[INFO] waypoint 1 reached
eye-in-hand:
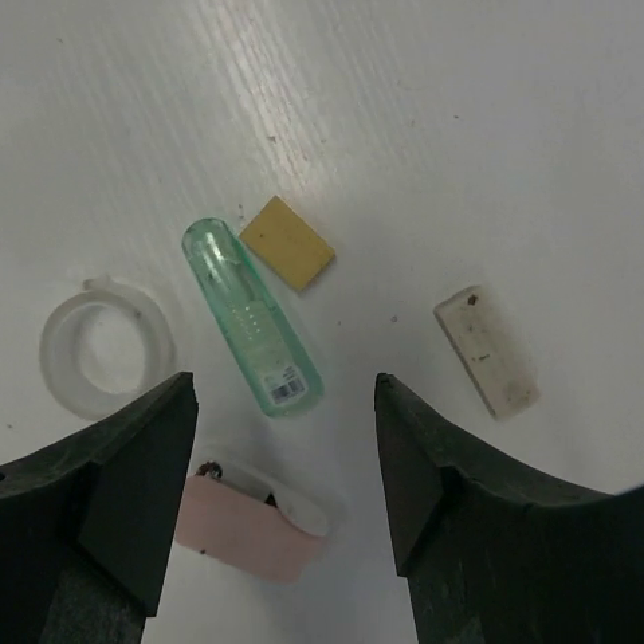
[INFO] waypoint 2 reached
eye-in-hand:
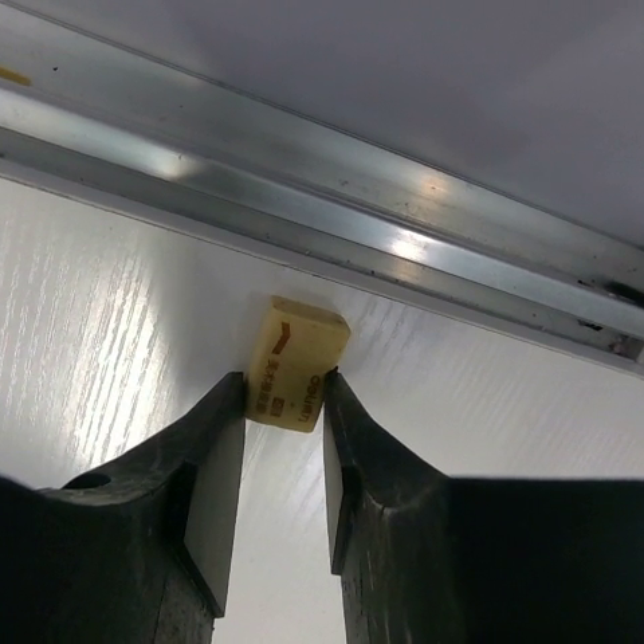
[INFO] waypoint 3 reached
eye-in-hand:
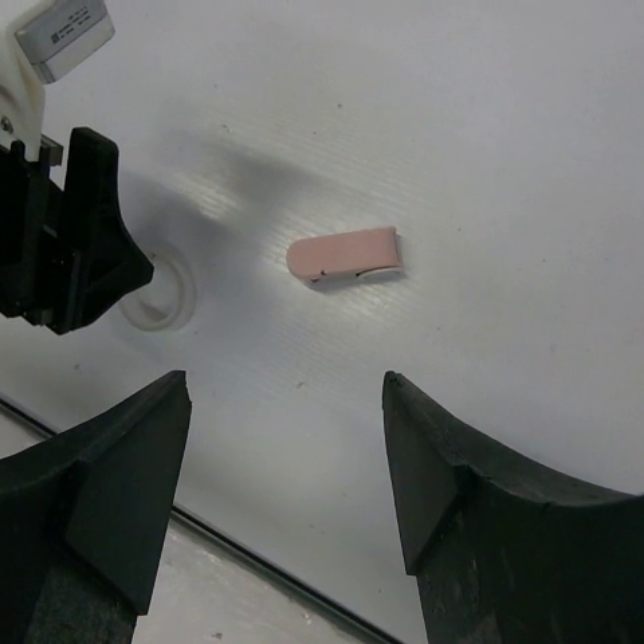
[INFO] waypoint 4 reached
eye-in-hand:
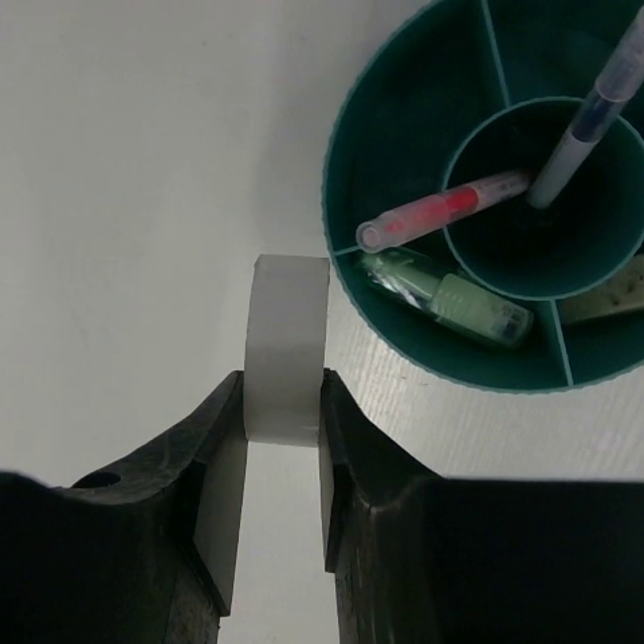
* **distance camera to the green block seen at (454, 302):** 229 millimetres
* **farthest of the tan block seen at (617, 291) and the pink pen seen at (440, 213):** the tan block
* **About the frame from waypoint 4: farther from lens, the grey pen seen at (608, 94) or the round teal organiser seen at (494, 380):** the round teal organiser
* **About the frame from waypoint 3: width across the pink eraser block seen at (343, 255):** 24 millimetres
